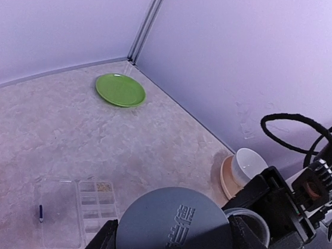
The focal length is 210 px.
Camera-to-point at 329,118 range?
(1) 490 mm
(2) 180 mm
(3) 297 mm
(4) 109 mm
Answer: 1
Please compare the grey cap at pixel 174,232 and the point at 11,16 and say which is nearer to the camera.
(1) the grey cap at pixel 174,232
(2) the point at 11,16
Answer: 1
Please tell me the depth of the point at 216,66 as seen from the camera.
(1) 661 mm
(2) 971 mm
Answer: 1
